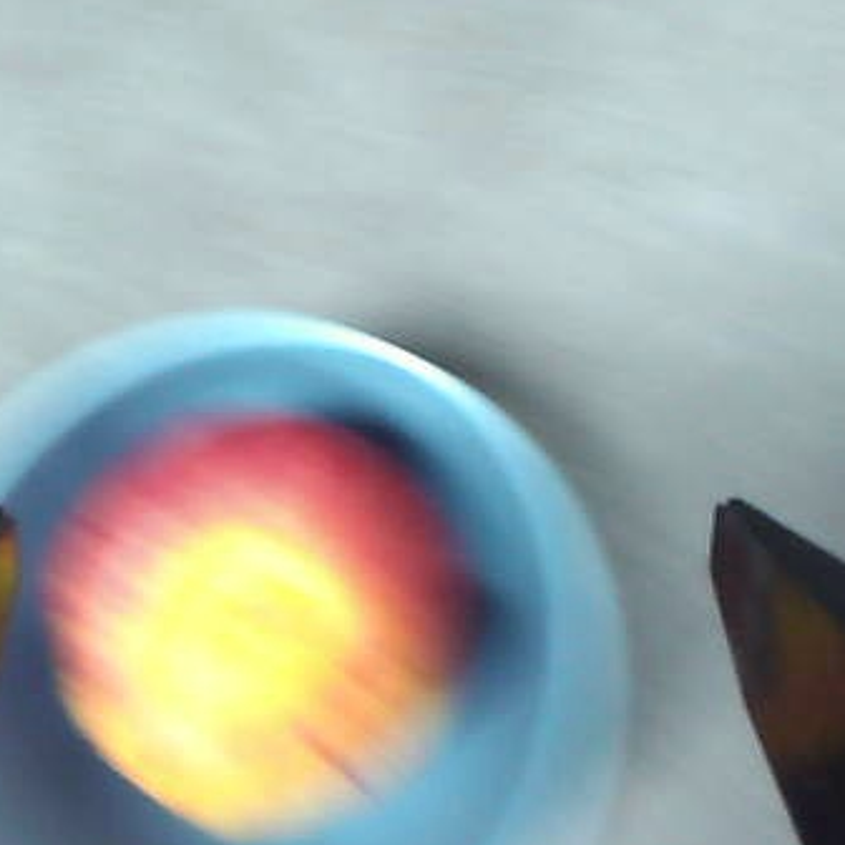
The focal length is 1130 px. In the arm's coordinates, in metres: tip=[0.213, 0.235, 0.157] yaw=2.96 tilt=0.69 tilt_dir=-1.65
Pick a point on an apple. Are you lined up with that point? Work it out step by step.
Apple: at (257, 587)
Going straight down, the gripper lands at: (401, 576)
Offset right in the image ≈ -0.024 m
Offset up in the image ≈ -0.002 m
Image right, in the arm's axes = (cos(yaw), sin(yaw)) = (cos(2.96), sin(2.96)) = (-0.984, 0.181)
Image up, in the arm's axes = (-sin(yaw), cos(yaw)) = (-0.181, -0.984)
Move = offset right × image right + offset up × image up = -0.024 × (-0.984, 0.181) + (-0.002) × (-0.181, -0.984) = (0.024, -0.002) m
Goal = tip + move = (0.213, 0.235) + (0.024, -0.002) = (0.237, 0.233) m
Length of the move = √(0.024² + (-0.002)²) = 0.024 m
Lined up (within 0.02 m)? 0.024 ≥ 0.02, so no
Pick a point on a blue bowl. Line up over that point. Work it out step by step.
Blue bowl: at (509, 793)
Going straight down, the gripper lands at: (401, 576)
Offset right in the image ≈ 0.019 m
Offset up in the image ≈ -0.037 m
Image right, in the arm's axes = (cos(yaw), sin(yaw)) = (cos(2.96), sin(2.96)) = (-0.984, 0.181)
Image up, in the arm's axes = (-sin(yaw), cos(yaw)) = (-0.181, -0.984)
Move = offset right × image right + offset up × image up = 0.019 × (-0.984, 0.181) + (-0.037) × (-0.181, -0.984) = (-0.012, 0.040) m
Goal = tip + move = (0.213, 0.235) + (-0.012, 0.040) = (0.201, 0.275) m
Length of the move = √((-0.012)² + 0.040²) = 0.042 m
Already lined up (within 0.02 m)? 0.042 ≥ 0.02, so no
